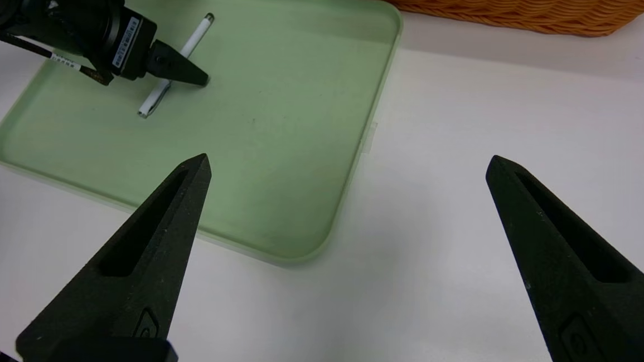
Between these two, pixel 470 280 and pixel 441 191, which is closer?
pixel 470 280

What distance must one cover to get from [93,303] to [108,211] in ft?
1.009

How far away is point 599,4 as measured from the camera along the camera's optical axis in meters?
0.275

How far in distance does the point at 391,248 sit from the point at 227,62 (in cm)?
25.1

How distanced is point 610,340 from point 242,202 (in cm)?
27.1

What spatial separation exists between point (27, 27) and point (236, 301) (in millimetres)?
252

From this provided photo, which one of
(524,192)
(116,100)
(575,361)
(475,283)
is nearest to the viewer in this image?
(575,361)

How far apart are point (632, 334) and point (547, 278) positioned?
0.024 meters

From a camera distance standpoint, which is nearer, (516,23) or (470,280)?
(470,280)

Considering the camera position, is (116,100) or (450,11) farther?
(116,100)

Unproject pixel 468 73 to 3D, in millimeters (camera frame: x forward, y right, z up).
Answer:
(325, 131, 96)

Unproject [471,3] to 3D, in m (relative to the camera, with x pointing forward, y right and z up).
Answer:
(0.321, 0.133, 0.158)

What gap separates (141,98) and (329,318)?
0.291 metres

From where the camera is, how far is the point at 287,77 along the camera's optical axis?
35.3cm

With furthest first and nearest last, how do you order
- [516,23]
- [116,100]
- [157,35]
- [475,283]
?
[157,35] > [116,100] > [516,23] > [475,283]

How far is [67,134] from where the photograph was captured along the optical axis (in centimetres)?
37.2

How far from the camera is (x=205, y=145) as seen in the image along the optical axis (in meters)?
0.338

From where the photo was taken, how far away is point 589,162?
10.92 inches

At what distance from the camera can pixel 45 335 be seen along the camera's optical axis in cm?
5.9

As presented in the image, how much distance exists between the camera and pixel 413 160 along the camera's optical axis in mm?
301

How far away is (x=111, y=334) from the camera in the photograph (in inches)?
2.39

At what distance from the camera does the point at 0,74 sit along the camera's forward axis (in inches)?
16.87

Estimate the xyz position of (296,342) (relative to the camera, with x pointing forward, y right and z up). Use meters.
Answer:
(0.260, -0.019, -0.117)
